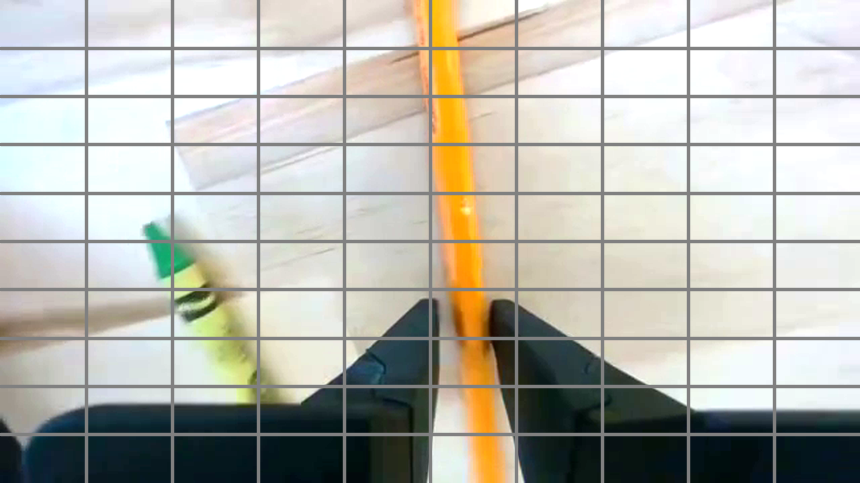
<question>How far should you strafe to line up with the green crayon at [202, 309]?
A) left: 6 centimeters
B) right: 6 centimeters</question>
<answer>A</answer>
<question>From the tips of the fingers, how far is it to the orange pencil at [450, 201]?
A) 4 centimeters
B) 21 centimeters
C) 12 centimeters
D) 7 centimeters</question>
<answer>A</answer>
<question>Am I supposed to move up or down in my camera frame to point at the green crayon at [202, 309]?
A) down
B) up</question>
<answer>B</answer>
